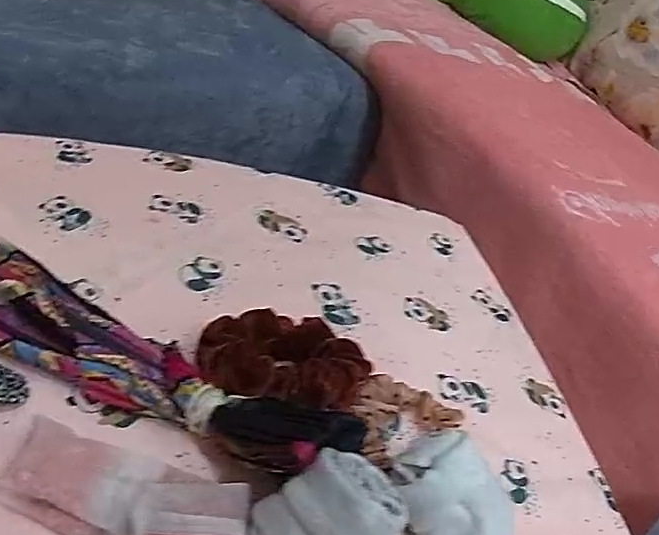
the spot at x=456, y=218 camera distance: 70.6 centimetres
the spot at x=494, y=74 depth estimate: 88.5 centimetres
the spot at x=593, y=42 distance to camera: 121.0 centimetres
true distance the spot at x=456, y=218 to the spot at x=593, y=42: 80.5 centimetres
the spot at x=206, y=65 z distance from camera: 67.6 centimetres
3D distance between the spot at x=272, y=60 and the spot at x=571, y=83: 78.1 centimetres
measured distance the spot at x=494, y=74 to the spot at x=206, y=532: 83.5 centimetres
